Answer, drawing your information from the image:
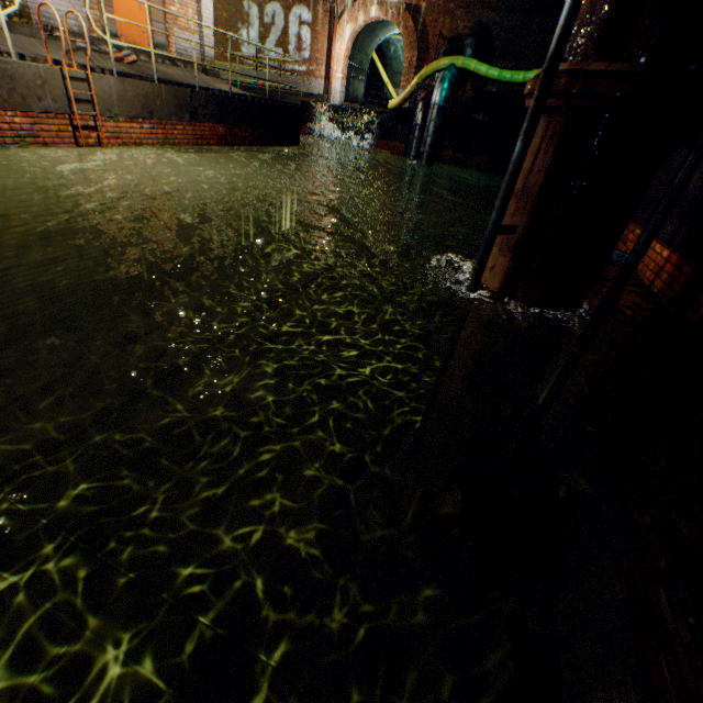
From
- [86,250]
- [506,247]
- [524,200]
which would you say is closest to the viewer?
[524,200]

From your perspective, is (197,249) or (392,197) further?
(392,197)

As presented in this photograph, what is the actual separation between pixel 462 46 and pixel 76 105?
16.4 meters

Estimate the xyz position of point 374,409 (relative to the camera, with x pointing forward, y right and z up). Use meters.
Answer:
(7.71, 0.49, -1.27)

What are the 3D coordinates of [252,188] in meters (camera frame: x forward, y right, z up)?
(11.83, -3.35, 5.49)

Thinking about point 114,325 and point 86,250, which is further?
point 114,325

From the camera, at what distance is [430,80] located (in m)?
15.7

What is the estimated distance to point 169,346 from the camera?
825 centimetres

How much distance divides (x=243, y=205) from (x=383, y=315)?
594cm

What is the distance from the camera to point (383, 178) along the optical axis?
17.5 metres

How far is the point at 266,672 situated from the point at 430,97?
58.4 ft

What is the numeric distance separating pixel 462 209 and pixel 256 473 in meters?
15.5

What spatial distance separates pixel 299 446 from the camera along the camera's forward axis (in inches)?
267

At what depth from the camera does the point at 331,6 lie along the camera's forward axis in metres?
16.8

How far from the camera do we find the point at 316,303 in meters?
11.8

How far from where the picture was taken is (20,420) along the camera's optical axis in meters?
5.93

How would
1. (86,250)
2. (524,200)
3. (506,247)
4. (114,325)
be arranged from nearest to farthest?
1. (524,200)
2. (506,247)
3. (86,250)
4. (114,325)

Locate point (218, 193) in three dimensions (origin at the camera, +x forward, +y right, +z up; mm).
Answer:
(10484, -3981, 4702)

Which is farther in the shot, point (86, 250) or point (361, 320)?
point (361, 320)

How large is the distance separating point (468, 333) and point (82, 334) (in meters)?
7.92

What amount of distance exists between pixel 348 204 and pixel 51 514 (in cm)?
1777

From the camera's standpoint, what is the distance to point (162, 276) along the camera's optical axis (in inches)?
373

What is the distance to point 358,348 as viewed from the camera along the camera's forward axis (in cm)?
995
